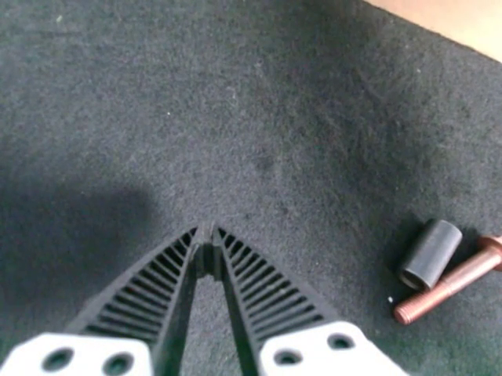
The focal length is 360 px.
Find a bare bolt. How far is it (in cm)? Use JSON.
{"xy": [447, 280], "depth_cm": 16.8}
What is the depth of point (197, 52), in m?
0.166
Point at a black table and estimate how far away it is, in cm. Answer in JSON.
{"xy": [157, 94], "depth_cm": 15.7}
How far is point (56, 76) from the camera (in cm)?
14.7
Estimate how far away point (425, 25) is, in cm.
20.6
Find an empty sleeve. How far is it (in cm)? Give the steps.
Location: (429, 255)
Edge pixels: (410, 287), (449, 222)
Size in pixels = √((449 − 410)² + (287 − 222)²) = 76 px
Real size ≈ 3.6 cm
Distance from the camera = focal length × real size / size in pixels = 360 × 3.6 / 76 = 17.1 cm
